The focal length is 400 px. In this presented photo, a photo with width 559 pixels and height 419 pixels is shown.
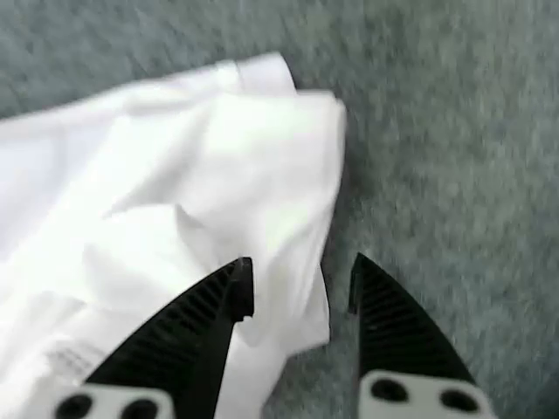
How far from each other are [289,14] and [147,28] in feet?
0.198

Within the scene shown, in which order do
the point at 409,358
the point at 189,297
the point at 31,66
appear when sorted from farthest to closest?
the point at 31,66, the point at 189,297, the point at 409,358

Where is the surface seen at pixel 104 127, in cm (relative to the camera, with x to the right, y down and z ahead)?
(-6.7, -3.2, 16.4)

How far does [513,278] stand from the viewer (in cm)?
20.6

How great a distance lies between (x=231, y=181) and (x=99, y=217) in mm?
57

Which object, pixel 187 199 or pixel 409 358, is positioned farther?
pixel 187 199

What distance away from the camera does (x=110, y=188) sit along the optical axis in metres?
0.164

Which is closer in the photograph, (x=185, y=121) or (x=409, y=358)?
(x=409, y=358)

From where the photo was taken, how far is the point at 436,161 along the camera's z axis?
0.191 metres

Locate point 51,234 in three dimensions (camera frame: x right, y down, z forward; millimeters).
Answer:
(-90, 12, 165)

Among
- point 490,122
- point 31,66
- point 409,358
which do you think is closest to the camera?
point 409,358

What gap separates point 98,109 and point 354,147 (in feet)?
0.366

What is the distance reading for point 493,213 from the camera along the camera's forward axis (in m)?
0.200

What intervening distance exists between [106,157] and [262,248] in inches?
3.00

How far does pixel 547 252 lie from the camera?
20.8cm

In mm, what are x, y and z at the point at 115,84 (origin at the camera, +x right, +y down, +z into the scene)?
(-62, -49, 163)

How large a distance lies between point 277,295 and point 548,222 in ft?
0.485

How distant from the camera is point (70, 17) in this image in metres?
0.158

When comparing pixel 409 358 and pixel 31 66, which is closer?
pixel 409 358

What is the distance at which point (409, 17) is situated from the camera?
0.598ft

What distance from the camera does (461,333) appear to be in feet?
0.665

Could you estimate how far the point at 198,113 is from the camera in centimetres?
16.7

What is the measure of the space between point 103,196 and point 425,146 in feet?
0.483
